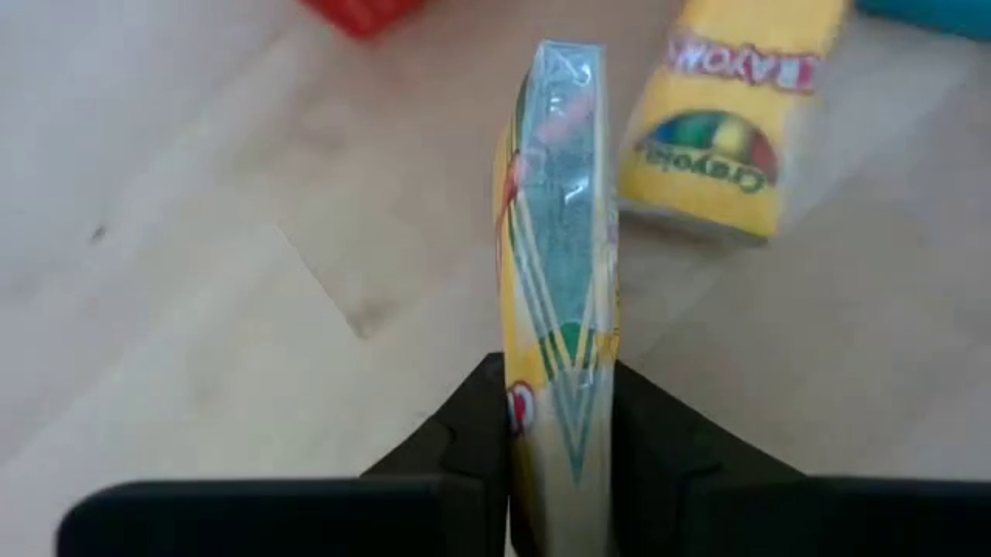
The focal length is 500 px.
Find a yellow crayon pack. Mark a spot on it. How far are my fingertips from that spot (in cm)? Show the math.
Where the fingertips would meet: pixel (546, 372), depth ≈ 11.0 cm
Yellow crayon pack: pixel (706, 172), depth ≈ 9.6 cm
Ahead = object depth - fingertip depth = 9.6 - 11.0 = -1.4 cm
Right of the fingertips ≈ 3.0 cm
Down from the fingertips ≈ -4.1 cm
Distance = √(ahead² + right² + down²) = √((-1.4)² + 3.0² + (-4.1)²) = 5.3 cm
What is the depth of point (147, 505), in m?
0.036
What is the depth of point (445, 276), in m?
0.127
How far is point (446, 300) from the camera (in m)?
0.126
